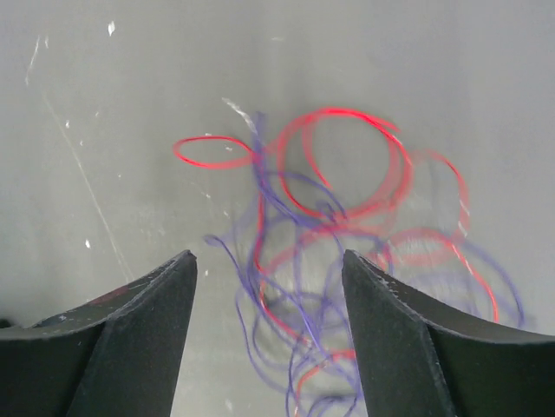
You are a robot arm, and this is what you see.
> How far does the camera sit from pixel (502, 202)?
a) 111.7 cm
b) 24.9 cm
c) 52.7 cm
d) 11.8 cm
b
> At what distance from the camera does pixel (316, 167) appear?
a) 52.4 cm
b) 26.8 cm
b
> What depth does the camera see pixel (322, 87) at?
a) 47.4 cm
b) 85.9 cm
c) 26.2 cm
c
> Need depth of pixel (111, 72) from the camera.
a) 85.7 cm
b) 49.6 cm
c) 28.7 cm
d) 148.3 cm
c
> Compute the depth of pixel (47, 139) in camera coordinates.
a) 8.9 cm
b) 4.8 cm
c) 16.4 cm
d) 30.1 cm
d
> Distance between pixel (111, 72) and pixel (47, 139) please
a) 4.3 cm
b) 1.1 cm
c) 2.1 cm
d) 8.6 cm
d
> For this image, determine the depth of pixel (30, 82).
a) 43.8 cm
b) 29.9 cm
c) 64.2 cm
b
